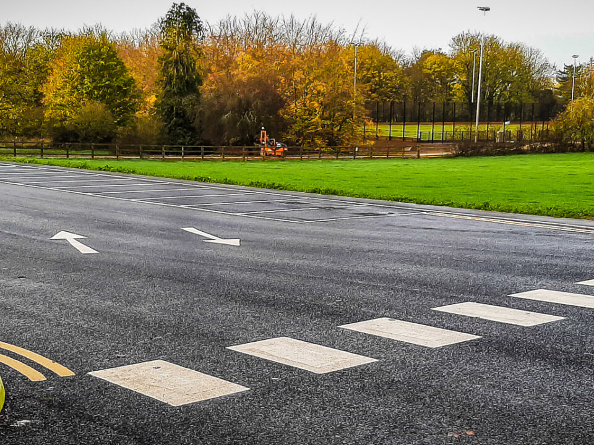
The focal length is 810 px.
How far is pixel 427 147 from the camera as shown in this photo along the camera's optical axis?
72.6 meters

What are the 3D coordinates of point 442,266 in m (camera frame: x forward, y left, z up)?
(12.73, -2.31, -0.70)

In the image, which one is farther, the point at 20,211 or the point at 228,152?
the point at 228,152

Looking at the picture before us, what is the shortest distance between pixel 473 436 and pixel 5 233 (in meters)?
13.7

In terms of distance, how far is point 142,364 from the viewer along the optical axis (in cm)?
721

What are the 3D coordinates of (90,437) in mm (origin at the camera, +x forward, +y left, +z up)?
(5484, 1395, -1456)

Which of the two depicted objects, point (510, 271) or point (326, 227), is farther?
point (326, 227)

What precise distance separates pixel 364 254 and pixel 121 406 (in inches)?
335

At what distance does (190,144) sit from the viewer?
66.5 meters

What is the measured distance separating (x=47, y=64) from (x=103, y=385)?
249 ft

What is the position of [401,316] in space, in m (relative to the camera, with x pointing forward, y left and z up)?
(9.17, -1.20, -1.07)

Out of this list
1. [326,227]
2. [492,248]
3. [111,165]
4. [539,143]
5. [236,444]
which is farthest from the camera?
[539,143]

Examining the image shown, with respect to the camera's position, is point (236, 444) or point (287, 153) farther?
point (287, 153)

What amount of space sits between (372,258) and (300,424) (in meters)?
8.14

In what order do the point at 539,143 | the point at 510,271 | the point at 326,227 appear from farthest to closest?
the point at 539,143 > the point at 326,227 > the point at 510,271

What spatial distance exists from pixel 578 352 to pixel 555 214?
1457 centimetres

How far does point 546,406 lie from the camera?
19.6 feet

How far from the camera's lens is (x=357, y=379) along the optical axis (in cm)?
670

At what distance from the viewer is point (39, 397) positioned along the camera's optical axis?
6360 mm

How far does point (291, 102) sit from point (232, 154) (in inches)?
282

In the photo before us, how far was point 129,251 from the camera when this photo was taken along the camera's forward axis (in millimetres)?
14484

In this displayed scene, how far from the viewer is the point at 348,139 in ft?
221

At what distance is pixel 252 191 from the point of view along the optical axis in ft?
96.6
